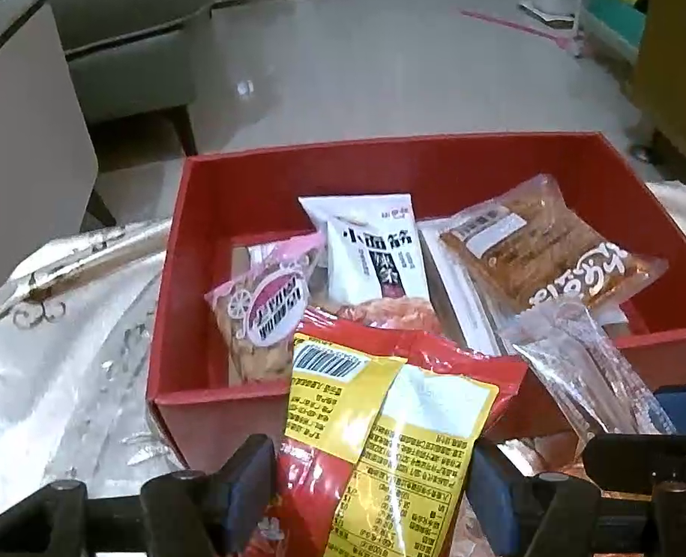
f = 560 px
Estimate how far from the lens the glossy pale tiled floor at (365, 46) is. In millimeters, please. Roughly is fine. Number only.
1313
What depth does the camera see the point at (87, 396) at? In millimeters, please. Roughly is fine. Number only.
292
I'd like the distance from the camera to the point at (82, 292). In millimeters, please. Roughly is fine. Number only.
352
